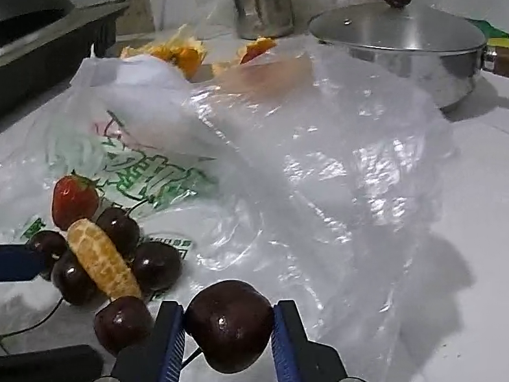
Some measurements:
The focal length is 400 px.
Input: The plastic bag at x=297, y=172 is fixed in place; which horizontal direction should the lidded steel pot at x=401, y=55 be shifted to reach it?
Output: left
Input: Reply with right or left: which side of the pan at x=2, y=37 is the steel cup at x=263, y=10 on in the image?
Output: right
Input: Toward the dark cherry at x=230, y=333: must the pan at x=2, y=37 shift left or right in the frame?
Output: right
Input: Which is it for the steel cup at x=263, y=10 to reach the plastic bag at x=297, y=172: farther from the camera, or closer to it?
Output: closer
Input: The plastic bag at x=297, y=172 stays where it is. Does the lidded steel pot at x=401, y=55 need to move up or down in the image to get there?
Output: down
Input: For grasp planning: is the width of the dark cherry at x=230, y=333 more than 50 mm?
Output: no
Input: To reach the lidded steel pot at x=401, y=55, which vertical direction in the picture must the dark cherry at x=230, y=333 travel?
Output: up
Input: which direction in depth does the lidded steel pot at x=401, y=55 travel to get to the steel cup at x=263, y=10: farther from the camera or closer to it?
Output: farther
